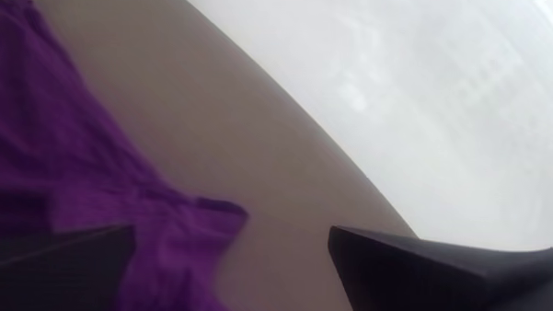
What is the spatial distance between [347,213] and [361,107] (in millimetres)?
127

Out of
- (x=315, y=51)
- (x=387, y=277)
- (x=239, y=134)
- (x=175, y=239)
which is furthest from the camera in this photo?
(x=315, y=51)

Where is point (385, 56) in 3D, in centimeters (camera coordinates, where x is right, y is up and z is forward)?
(15.7, 13.8, 41.6)

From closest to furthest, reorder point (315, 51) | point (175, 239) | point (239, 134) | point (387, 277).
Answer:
1. point (387, 277)
2. point (175, 239)
3. point (239, 134)
4. point (315, 51)

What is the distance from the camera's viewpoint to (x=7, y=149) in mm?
206

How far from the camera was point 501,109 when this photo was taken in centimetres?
36.0

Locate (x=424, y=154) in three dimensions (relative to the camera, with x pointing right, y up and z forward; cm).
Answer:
(18.0, 0.1, 35.2)

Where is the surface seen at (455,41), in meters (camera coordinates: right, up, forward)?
(0.250, 0.152, 0.365)

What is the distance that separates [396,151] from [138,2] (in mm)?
358

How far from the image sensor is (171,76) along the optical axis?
0.304 m

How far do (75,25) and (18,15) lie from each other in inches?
3.78

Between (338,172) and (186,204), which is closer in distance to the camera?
(186,204)

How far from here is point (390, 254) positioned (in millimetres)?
74

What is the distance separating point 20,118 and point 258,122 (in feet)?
0.768

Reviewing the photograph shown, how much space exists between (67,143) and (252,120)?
0.176m

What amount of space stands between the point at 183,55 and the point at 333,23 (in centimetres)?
21.8

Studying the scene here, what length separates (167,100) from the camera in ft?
0.959

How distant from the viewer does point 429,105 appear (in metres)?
0.405

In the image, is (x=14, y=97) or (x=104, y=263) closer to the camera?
(x=104, y=263)

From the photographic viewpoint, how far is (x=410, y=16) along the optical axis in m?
0.387

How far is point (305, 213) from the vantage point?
0.928 ft

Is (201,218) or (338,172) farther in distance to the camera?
(338,172)

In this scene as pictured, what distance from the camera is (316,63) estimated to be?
36.0cm
